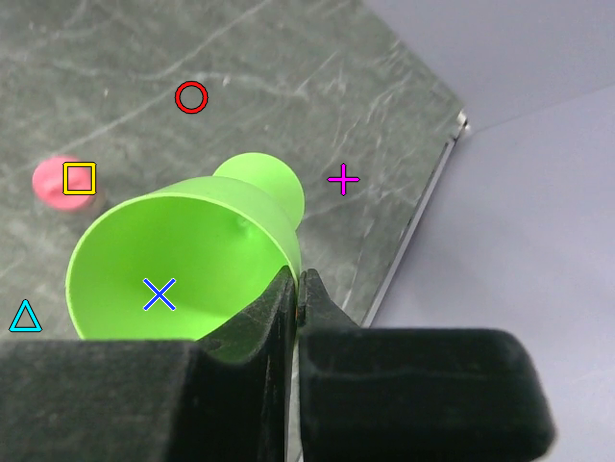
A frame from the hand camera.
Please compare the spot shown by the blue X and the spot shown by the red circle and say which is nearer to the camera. spot shown by the blue X
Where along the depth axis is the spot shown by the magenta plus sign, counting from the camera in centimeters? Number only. 55.3
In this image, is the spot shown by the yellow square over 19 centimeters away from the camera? Yes.
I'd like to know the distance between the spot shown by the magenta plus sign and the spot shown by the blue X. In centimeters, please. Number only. 41.0
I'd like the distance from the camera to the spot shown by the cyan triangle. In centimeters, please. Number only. 38.2
